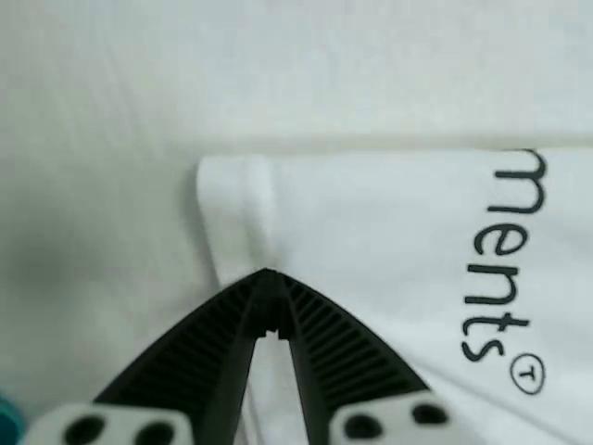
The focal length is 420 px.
the spot at 202,376 observed depth: 0.090 m
the spot at 150,424 range from camera: 0.074 m
the spot at 303,170 depth from viewpoint: 0.110 m
